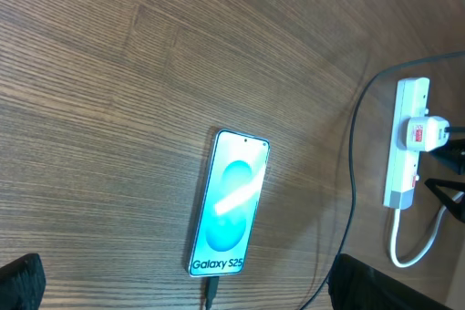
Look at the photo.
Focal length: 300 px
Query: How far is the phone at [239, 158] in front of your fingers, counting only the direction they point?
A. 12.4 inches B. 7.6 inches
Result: B
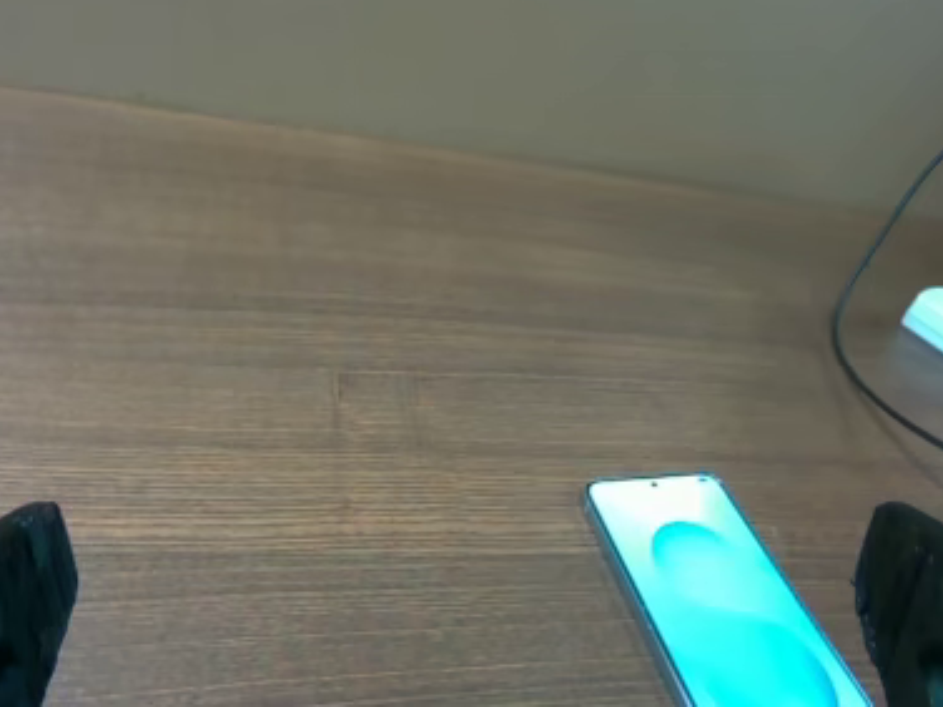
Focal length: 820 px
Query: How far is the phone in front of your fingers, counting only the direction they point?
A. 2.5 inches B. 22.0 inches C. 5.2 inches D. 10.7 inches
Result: C
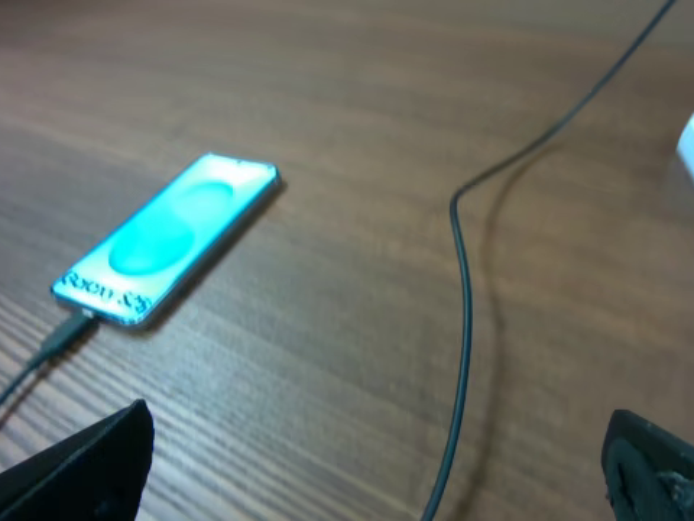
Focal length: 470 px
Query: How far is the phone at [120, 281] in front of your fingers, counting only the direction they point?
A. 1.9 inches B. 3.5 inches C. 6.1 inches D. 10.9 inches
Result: C
